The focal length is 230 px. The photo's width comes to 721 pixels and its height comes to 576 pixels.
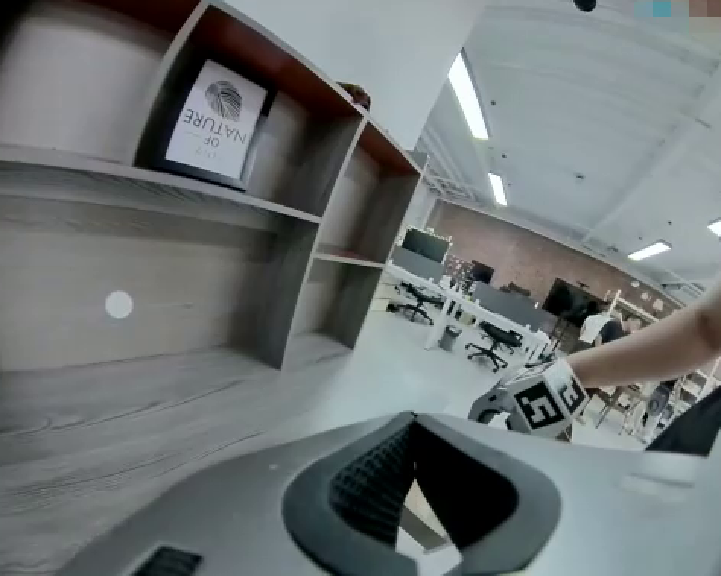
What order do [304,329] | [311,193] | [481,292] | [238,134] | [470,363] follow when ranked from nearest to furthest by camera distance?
[238,134]
[311,193]
[304,329]
[481,292]
[470,363]

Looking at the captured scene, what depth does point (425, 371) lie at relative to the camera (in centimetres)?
216.4

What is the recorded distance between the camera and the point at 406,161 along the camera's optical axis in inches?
21.18

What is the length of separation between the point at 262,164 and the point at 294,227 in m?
0.141

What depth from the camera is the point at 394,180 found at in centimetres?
63.6

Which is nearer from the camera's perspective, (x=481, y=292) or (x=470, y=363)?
(x=481, y=292)

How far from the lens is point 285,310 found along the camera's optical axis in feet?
1.624

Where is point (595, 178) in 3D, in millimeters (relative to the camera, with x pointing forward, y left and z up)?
(1835, -2882, 1488)

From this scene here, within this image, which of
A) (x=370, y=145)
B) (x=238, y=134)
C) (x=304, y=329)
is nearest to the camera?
(x=238, y=134)

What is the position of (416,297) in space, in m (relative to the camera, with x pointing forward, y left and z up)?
(3.713, -0.914, -0.149)

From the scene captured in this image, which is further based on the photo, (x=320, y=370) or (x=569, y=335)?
(x=569, y=335)

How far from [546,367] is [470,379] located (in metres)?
2.443

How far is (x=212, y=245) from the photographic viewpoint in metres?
0.427

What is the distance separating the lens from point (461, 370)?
7.943 feet

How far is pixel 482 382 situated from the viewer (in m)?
2.250

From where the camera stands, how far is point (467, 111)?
5.540 feet

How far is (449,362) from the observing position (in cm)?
250.8

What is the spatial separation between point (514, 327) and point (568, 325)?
9.507ft

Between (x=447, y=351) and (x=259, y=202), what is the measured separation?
117.06 inches

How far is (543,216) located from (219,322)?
5.229 metres

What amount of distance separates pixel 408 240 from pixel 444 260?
581mm

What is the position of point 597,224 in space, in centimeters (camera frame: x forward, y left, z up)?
(264.7, -402.3, 121.7)
